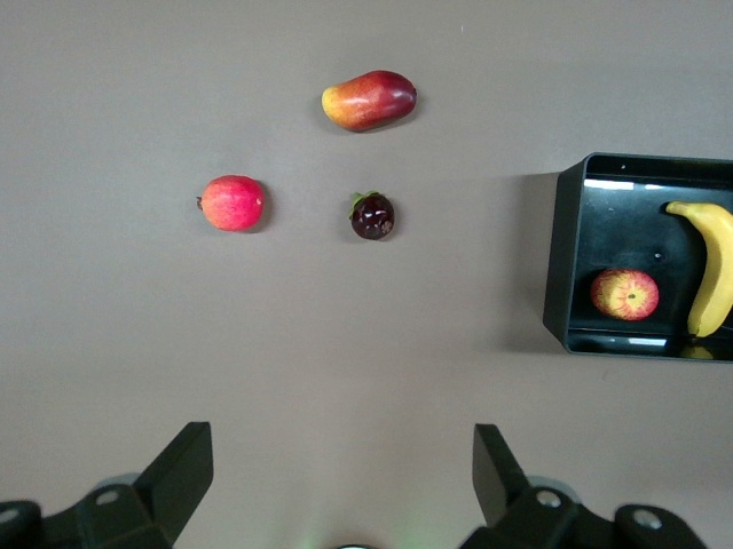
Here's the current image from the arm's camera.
Does the end effector have to travel left to line up with the dark purple fruit @ (372, 212)?
Answer:
no
From the tips of the fingers, how far forward along the approach axis is the dark purple fruit @ (372, 212) (inches)? No need to be exact.
Answer:
17 inches
From the hand camera, give the dark purple fruit @ (372, 212)'s vertical offset from the gripper centerline. [inches] No need to be exact.
Answer:
4 inches up
